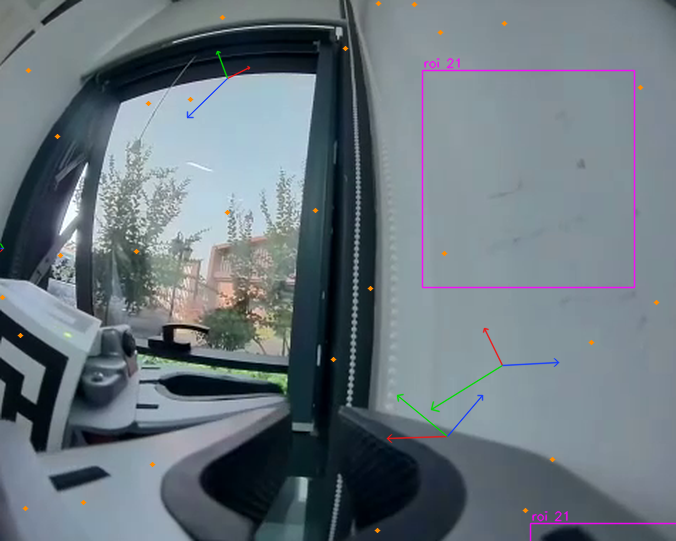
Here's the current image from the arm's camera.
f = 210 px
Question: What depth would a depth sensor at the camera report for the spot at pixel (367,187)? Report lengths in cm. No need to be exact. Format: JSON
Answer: {"result_cm": 24}

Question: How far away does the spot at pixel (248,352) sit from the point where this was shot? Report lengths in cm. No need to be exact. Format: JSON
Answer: {"result_cm": 43}

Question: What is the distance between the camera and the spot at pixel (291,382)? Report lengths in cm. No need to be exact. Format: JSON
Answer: {"result_cm": 21}

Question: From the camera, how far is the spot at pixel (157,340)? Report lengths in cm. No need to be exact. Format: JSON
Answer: {"result_cm": 39}

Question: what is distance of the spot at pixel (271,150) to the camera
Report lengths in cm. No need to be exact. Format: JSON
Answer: {"result_cm": 45}

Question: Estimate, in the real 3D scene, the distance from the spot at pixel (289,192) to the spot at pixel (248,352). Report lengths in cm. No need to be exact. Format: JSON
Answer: {"result_cm": 37}

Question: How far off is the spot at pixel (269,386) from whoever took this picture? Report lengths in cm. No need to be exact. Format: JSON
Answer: {"result_cm": 15}

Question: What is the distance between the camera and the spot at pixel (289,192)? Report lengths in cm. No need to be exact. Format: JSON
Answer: {"result_cm": 45}

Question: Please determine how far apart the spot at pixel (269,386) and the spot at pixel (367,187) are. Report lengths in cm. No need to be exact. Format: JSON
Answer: {"result_cm": 22}

